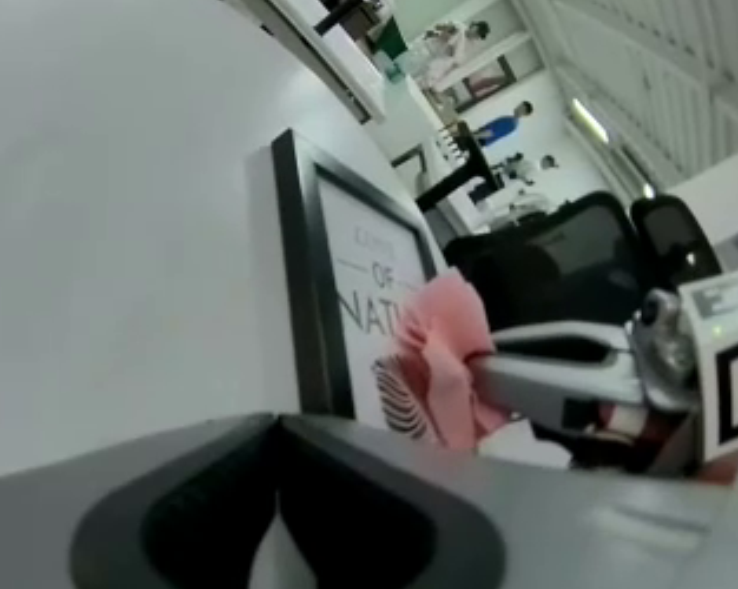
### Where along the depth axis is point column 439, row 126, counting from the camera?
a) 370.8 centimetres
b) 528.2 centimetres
a

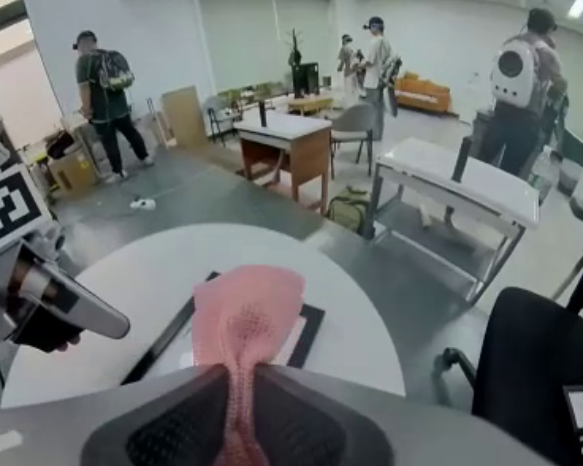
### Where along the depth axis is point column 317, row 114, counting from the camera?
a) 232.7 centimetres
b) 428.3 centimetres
b

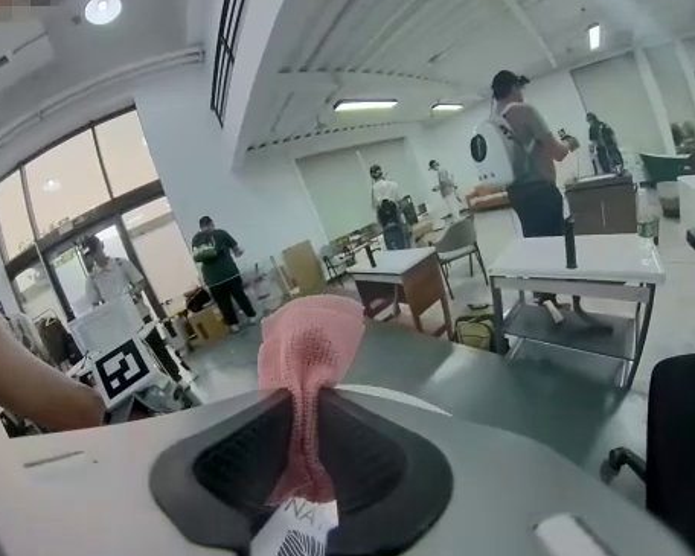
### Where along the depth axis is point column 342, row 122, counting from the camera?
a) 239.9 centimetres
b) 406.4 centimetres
b

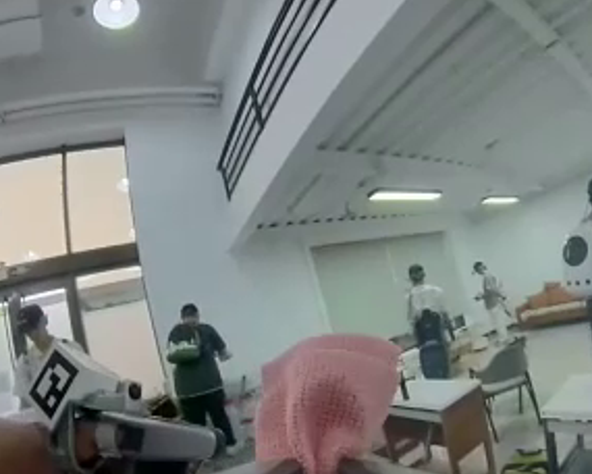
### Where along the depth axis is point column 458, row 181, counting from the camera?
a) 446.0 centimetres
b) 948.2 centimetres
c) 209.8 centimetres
a

